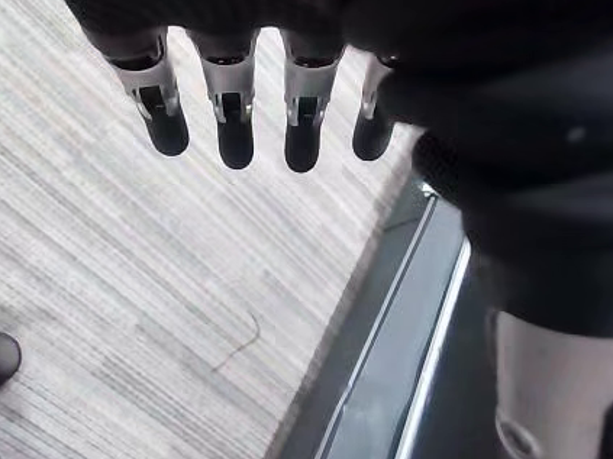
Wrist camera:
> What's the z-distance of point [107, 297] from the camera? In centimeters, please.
51.3 cm
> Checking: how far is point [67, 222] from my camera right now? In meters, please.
0.519 m
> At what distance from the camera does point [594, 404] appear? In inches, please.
2.4 in
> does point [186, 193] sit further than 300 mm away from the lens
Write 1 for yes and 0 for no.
1
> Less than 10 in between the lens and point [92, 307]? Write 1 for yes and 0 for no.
0
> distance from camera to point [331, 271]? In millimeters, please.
717 mm
